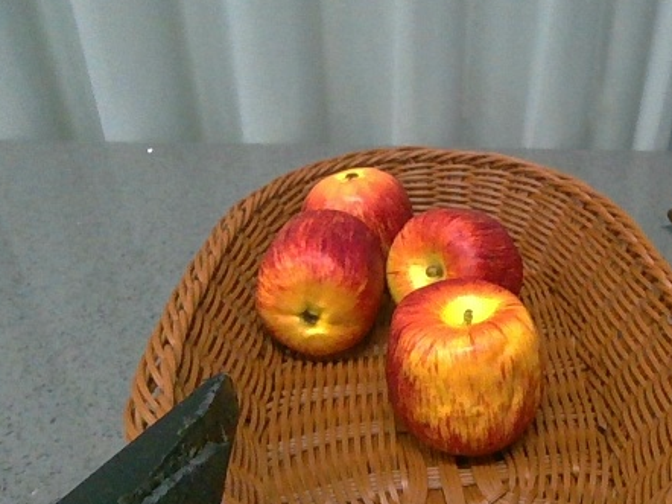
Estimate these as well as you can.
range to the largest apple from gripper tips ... 5.4in.
